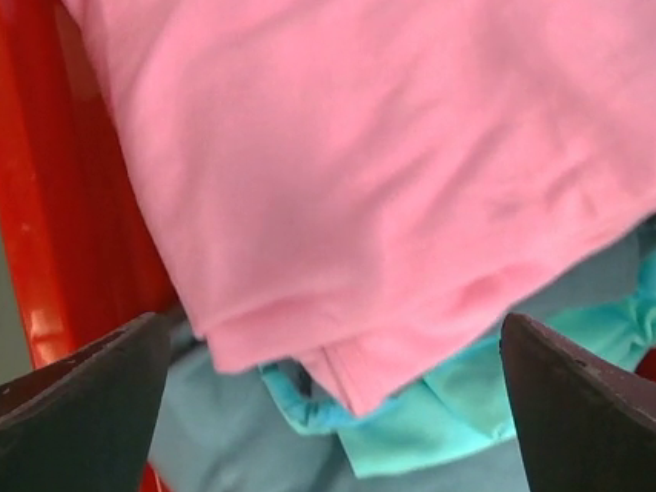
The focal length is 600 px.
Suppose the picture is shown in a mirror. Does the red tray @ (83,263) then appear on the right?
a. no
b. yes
b. yes
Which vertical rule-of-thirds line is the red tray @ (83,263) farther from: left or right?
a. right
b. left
a. right
